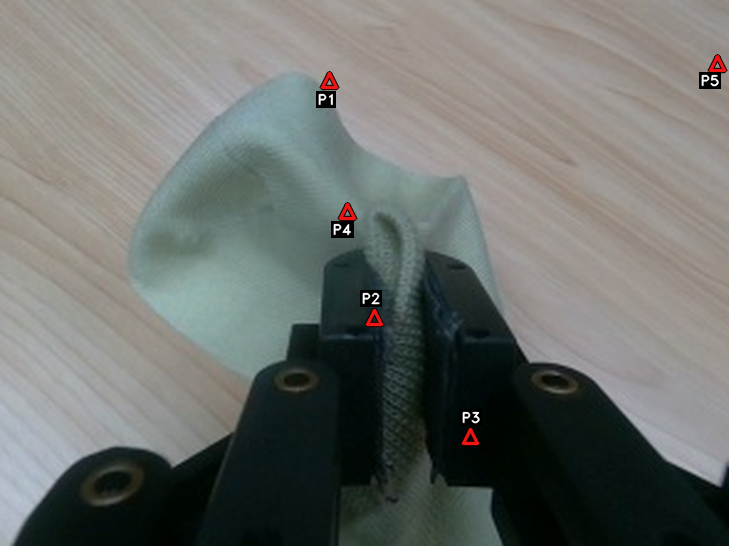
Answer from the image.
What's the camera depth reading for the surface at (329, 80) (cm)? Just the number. 23.5
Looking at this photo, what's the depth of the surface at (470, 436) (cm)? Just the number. 7.9
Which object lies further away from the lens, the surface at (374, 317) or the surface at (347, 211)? surface at (347, 211)
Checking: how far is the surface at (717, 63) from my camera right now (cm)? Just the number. 26.5
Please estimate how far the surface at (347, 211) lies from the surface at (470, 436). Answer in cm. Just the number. 6.3
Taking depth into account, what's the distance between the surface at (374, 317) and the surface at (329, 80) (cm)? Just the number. 17.8
